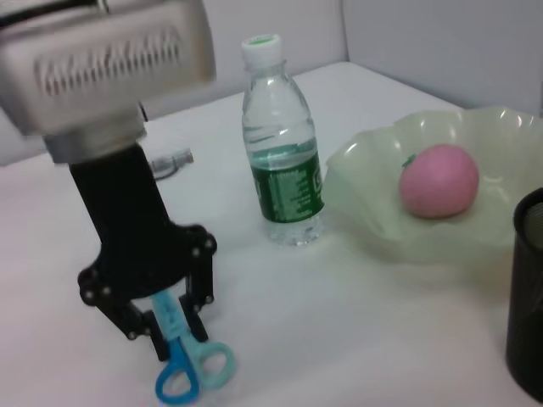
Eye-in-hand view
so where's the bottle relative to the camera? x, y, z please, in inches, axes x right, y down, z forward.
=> 0.1, -2.0, 16.0
